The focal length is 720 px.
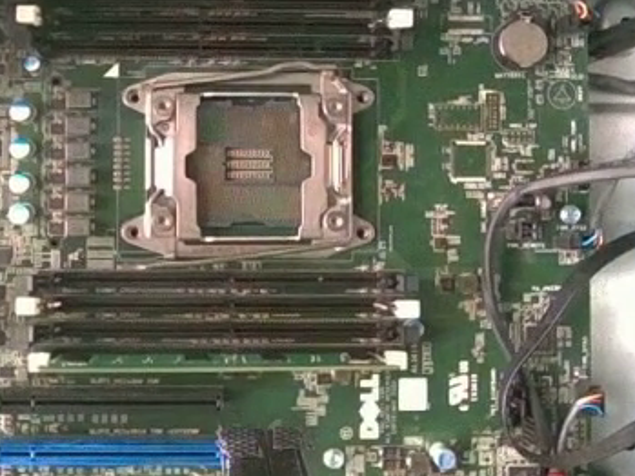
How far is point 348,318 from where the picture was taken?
29.8 centimetres

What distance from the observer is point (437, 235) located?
0.31 metres

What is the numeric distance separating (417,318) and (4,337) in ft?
0.56

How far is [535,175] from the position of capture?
1.022ft

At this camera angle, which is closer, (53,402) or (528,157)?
(53,402)

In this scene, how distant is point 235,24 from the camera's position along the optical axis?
0.29 m

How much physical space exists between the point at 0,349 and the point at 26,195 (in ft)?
0.21

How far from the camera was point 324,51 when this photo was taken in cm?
29.3

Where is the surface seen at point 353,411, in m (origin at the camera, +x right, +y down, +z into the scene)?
(0.014, 0.071, 0.305)

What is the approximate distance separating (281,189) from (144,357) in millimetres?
87

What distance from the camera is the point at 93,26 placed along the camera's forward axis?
280mm

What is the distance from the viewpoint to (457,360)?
0.31 m

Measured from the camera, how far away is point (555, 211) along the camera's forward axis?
311mm

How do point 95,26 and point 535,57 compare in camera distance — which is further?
point 535,57

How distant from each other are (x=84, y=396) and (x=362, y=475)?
118mm

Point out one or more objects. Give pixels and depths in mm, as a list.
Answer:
- motherboard (466,180): 307 mm
- CPU socket (241,164): 291 mm

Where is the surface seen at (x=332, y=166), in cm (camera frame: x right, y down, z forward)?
(0.6, -2.9, 29.3)
